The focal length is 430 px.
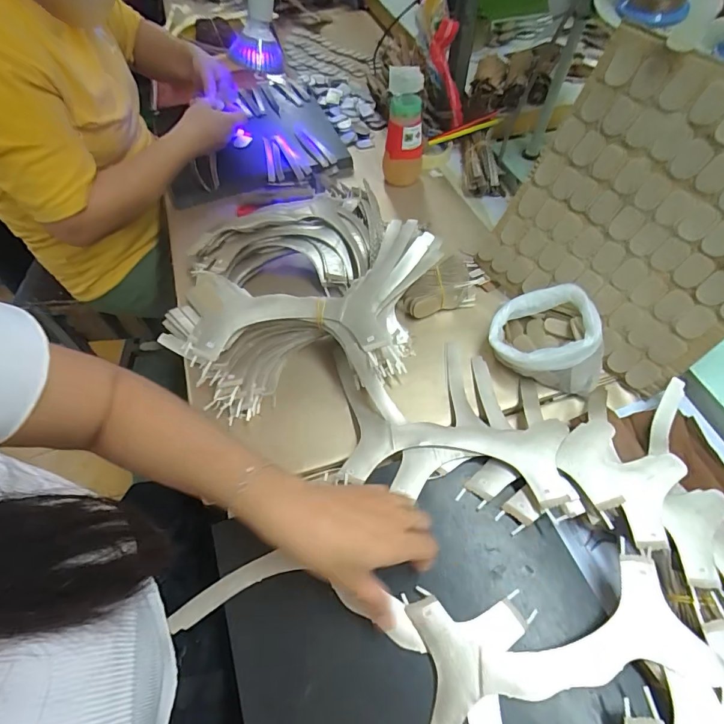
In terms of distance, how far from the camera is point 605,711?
0.33 meters

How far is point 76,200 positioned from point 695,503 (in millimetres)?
819

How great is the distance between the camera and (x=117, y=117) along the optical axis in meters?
0.67

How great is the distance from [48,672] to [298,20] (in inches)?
52.88

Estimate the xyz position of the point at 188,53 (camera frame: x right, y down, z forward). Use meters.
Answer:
(-0.291, -0.517, 0.723)

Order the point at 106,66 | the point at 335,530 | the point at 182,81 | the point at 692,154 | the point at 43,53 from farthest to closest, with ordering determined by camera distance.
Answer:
1. the point at 182,81
2. the point at 106,66
3. the point at 43,53
4. the point at 692,154
5. the point at 335,530

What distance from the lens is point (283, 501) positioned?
1.013 ft

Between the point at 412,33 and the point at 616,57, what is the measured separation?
0.52 m

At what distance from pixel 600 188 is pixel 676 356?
20.6cm

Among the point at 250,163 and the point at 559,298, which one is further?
the point at 250,163

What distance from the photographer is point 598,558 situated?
0.41 metres

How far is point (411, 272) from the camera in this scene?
487mm

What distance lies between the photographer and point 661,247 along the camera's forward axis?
45.7cm

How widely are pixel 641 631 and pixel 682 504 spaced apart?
0.12m

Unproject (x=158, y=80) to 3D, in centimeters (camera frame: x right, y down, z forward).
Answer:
(-39.0, -54.1, 82.9)

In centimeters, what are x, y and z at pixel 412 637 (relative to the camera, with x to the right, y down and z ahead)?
(4.2, 22.8, 35.6)

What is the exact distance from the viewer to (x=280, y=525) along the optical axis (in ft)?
1.00

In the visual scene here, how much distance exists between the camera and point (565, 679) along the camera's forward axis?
1.076 ft

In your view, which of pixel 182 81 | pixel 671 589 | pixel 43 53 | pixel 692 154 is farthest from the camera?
pixel 182 81

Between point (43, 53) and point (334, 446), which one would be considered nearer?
point (334, 446)

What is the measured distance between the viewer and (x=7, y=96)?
0.51 m

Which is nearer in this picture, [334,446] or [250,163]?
[334,446]

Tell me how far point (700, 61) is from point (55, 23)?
0.81 meters
